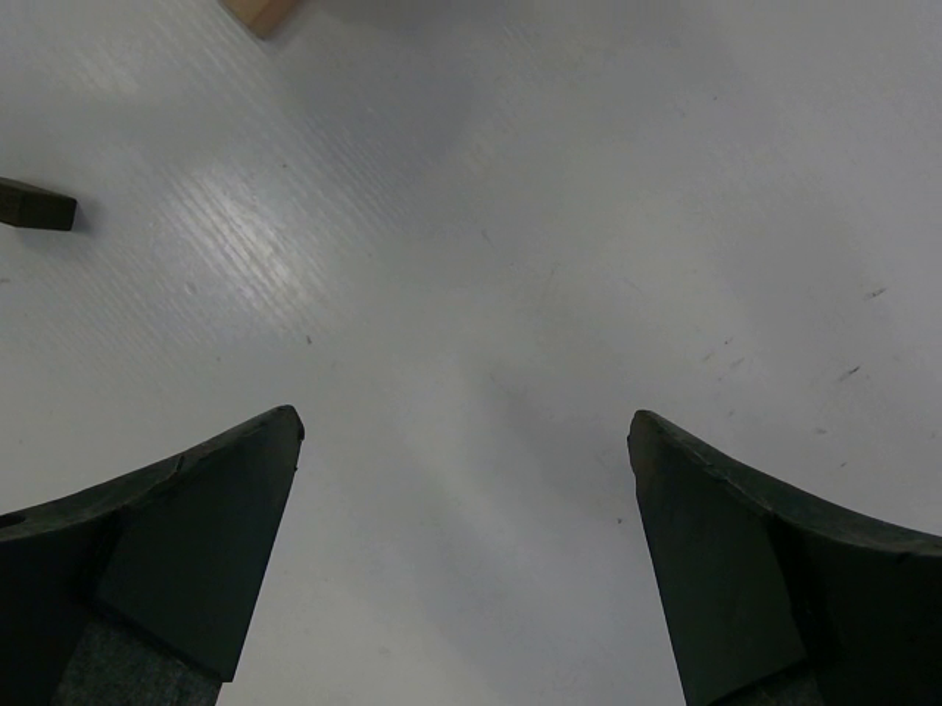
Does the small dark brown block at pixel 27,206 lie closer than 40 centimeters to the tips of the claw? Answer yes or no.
Yes.
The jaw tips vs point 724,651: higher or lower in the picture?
Higher.
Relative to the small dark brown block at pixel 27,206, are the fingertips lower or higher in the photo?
Lower.
